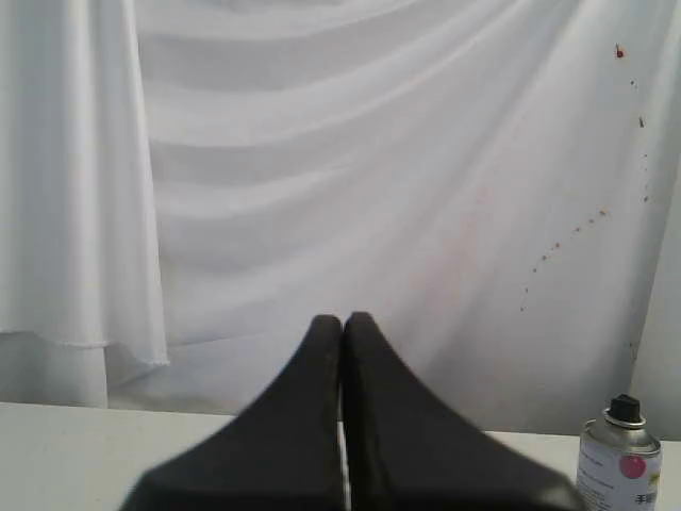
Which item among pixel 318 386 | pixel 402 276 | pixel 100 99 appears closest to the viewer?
pixel 318 386

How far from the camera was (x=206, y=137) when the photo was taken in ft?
2.666

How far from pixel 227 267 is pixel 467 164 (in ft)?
1.363

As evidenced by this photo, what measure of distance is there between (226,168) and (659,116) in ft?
2.220

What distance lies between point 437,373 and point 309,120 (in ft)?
1.498

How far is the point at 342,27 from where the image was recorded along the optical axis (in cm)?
78.8

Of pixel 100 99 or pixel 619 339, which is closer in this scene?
pixel 100 99

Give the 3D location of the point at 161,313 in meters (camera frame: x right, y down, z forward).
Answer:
(-0.276, 0.127, 0.820)

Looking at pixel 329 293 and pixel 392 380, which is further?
pixel 329 293

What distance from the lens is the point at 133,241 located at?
2.589 feet

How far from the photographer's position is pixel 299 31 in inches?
31.03

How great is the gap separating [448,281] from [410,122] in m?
0.260

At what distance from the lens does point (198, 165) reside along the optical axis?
819mm

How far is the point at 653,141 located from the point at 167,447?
82.3cm

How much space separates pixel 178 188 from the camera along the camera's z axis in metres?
0.824

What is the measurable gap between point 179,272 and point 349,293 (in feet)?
0.901

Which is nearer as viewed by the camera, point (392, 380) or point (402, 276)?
point (392, 380)

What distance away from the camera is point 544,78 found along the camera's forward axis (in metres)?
0.809

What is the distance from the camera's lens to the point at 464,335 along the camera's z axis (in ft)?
2.804

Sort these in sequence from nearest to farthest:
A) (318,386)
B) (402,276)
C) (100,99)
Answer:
(318,386)
(100,99)
(402,276)

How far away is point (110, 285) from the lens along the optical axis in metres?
0.805

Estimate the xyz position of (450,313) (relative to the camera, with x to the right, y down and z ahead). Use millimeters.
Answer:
(182, 132, 851)

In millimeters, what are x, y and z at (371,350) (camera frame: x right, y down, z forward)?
(7, 24, 105)
